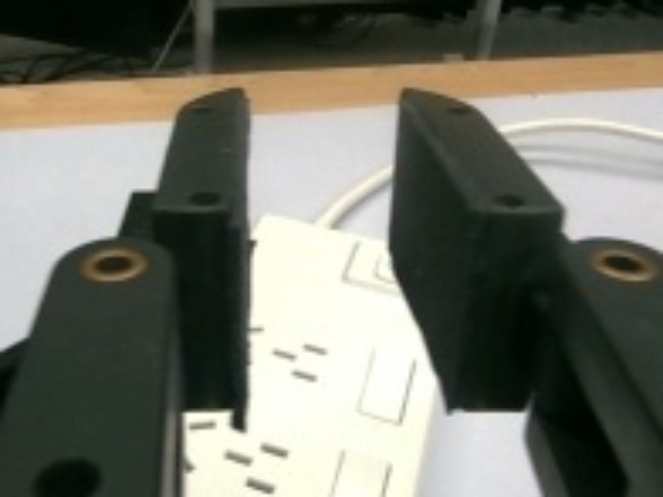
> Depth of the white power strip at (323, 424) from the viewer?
23cm.
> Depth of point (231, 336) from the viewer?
9cm.
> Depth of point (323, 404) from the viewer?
24cm.
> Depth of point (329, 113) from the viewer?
46cm.
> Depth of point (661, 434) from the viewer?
6cm.
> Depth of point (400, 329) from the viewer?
27cm.
